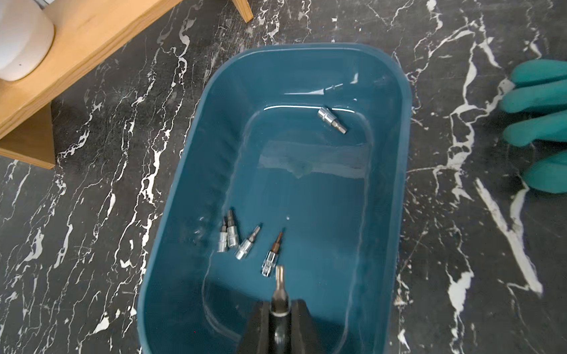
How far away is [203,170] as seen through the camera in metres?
0.206

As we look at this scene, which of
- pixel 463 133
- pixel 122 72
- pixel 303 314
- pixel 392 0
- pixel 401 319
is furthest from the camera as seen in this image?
pixel 122 72

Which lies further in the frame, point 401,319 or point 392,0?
point 392,0

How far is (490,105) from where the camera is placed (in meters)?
0.197

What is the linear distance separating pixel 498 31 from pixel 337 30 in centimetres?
15.0

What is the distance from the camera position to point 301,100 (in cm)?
24.1

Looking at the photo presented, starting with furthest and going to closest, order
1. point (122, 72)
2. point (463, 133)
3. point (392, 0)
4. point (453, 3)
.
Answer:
point (122, 72) → point (392, 0) → point (453, 3) → point (463, 133)

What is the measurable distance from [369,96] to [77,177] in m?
0.395

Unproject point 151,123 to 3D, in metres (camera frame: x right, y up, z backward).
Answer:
(-0.181, 0.068, -0.306)

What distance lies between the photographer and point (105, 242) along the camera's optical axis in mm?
269

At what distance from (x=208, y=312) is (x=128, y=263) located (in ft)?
0.400

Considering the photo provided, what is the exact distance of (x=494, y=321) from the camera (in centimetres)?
15.7

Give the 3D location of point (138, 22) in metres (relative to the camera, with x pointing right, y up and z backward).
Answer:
(-0.168, 0.167, -0.260)

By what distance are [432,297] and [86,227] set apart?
388mm

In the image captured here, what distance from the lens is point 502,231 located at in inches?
6.72

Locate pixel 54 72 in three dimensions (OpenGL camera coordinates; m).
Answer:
(-0.279, 0.118, -0.271)

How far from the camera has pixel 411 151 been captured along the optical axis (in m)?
0.204

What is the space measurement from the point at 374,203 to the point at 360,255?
43mm

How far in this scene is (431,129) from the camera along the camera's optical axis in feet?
0.674

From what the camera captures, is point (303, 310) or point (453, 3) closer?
point (303, 310)

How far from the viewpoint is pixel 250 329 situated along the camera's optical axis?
71mm

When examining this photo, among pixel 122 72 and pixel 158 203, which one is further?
pixel 122 72

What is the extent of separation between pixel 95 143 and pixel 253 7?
11.45 inches
